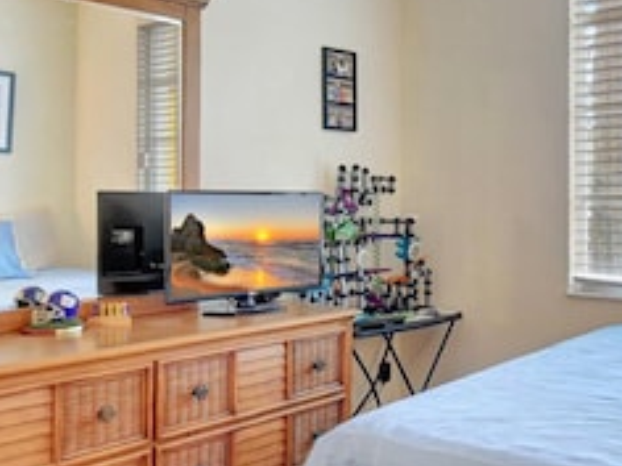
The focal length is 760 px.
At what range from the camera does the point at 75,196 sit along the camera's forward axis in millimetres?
2671

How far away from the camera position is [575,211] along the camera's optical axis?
3.12m

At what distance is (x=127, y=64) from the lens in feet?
9.14

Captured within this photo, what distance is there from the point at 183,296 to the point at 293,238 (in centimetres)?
46

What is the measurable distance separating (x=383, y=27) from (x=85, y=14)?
1487 millimetres

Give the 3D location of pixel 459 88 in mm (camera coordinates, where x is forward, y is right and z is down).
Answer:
(3489, 715, -691)

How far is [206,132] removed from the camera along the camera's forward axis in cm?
303

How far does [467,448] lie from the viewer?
158 cm

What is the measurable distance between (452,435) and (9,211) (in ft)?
5.19

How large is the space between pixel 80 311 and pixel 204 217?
18.8 inches

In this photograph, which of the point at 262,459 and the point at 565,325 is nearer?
the point at 262,459

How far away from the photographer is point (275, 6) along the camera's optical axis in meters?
3.23

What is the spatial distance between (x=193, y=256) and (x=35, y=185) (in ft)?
1.72

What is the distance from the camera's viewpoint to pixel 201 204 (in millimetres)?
2744

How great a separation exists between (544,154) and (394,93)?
888 mm

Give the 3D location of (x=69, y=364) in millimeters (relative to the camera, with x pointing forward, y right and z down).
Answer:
(2094, -567, 320)

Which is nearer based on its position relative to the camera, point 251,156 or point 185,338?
point 185,338

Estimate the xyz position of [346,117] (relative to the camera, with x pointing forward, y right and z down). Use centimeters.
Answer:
(349, 18, -54)

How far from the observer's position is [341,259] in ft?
11.3

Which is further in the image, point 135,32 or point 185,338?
point 135,32

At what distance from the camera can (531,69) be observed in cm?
320
